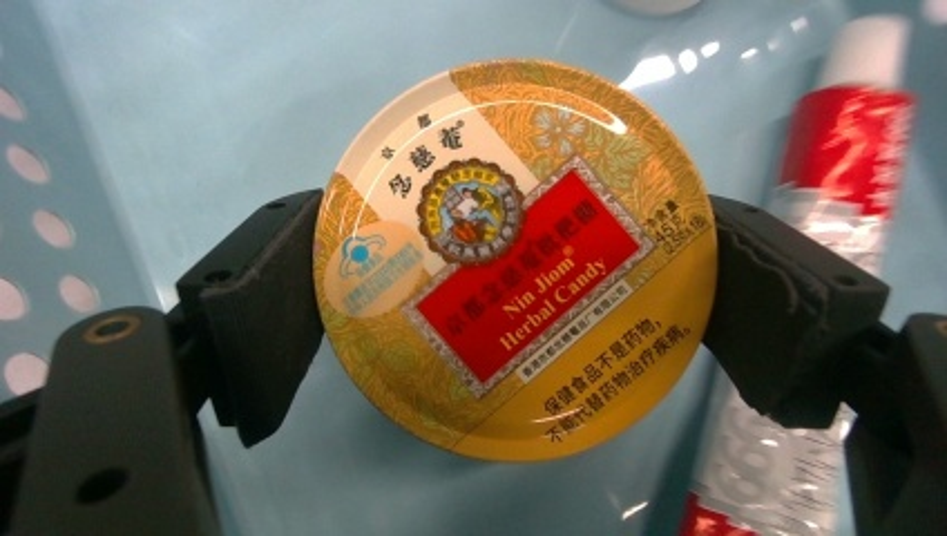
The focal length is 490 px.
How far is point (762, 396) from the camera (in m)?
0.072
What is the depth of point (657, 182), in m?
0.075
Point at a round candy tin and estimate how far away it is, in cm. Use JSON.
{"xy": [514, 253], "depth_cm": 7.5}
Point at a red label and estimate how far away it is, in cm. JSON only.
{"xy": [494, 307], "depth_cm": 7.6}
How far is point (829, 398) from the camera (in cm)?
6.6
